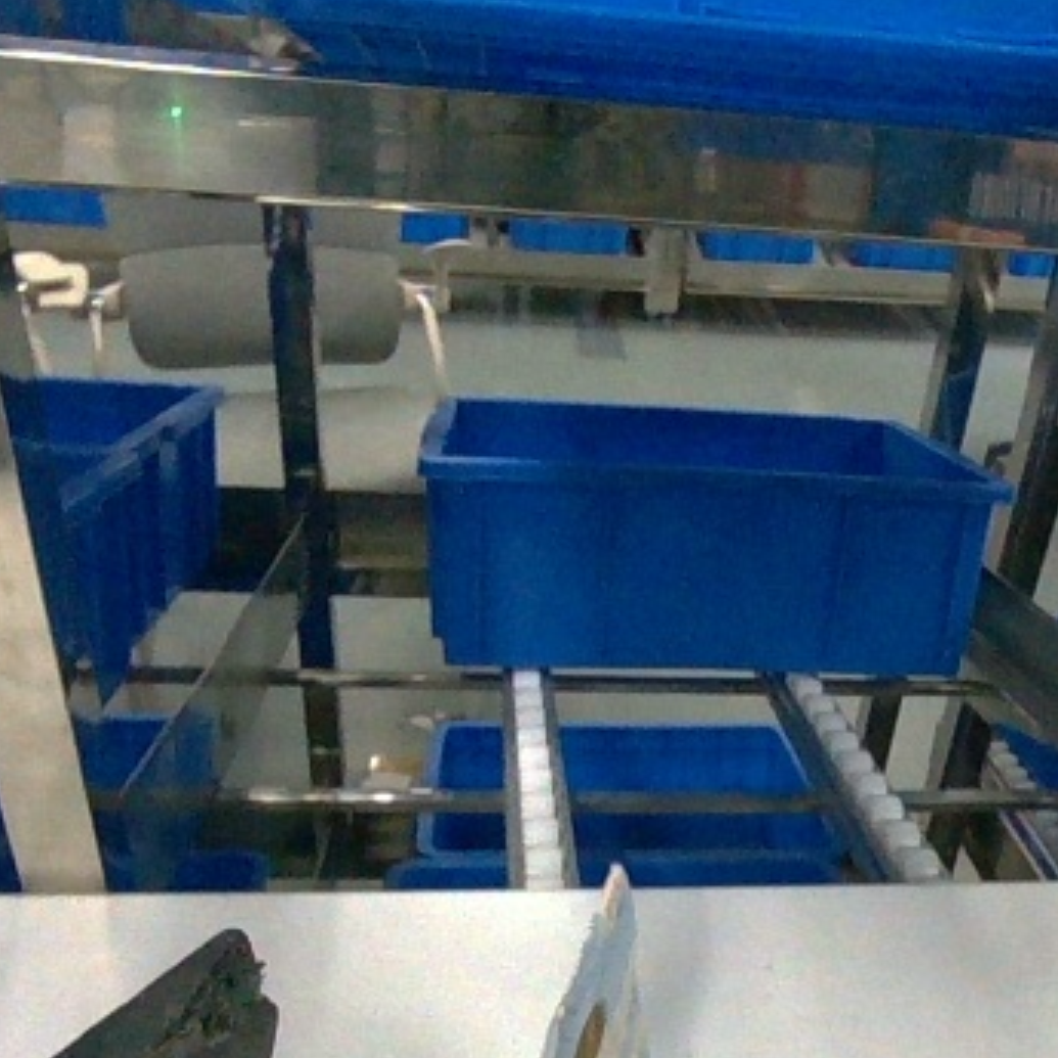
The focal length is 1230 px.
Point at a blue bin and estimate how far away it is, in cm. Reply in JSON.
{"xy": [605, 535], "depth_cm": 97.0}
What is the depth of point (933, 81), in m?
0.420
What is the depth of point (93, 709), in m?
0.535
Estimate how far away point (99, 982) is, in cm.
51.4
